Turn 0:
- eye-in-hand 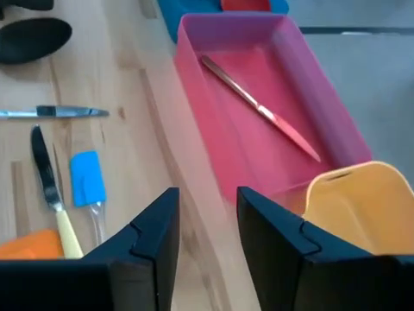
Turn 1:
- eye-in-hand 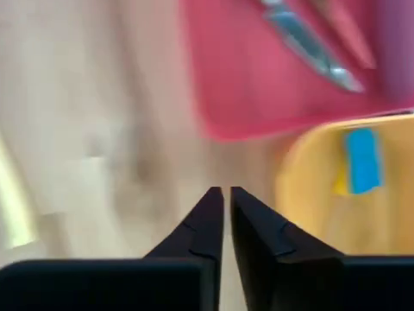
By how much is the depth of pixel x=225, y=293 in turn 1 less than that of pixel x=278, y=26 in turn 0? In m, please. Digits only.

0.166

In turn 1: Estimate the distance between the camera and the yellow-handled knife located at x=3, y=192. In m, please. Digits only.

0.240

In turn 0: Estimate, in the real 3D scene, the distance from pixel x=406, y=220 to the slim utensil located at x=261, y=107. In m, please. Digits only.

0.221

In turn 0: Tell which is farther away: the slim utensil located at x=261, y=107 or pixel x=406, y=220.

slim utensil located at x=261, y=107

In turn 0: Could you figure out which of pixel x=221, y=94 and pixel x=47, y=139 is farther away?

pixel x=221, y=94

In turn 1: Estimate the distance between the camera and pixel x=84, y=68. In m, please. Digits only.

0.243

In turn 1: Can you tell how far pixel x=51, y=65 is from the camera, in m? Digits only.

0.239

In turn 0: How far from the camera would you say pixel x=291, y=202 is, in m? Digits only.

0.326

